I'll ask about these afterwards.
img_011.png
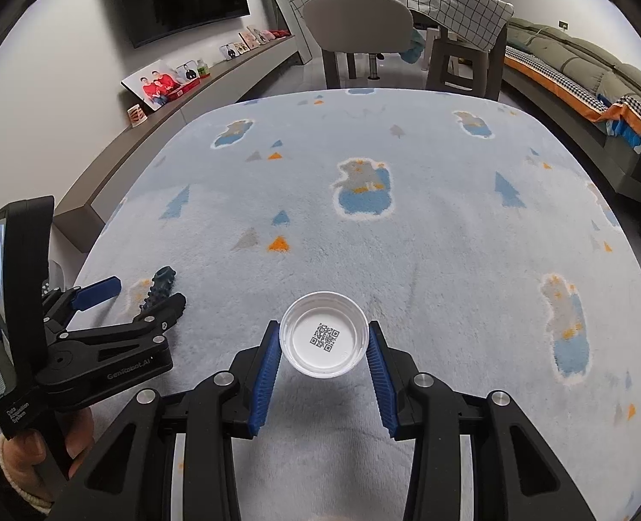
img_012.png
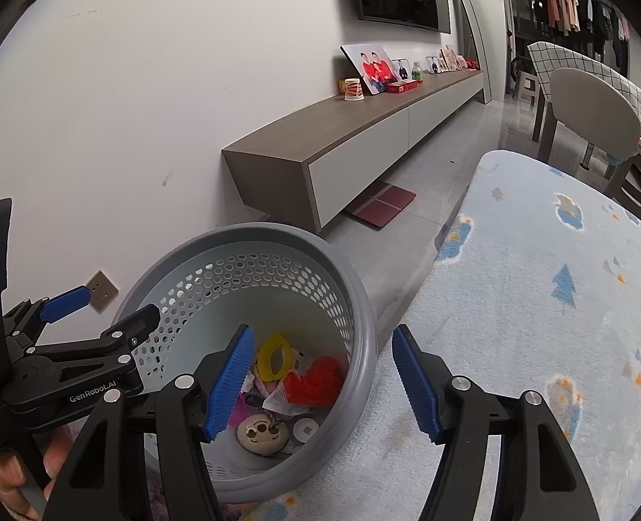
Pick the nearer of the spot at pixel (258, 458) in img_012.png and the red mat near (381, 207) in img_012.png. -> The spot at pixel (258, 458) in img_012.png
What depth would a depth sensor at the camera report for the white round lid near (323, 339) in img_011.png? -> 12.2 cm
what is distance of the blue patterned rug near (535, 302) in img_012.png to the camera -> 17.6 cm
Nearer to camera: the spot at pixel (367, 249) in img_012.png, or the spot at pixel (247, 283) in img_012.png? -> The spot at pixel (247, 283) in img_012.png
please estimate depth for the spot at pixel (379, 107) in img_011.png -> 33.9 cm
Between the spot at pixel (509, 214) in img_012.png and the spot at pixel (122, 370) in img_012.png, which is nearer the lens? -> The spot at pixel (122, 370) in img_012.png
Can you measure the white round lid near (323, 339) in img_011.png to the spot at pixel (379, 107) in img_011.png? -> 35.6 cm
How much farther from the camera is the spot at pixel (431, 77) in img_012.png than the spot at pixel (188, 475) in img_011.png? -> 115.6 cm
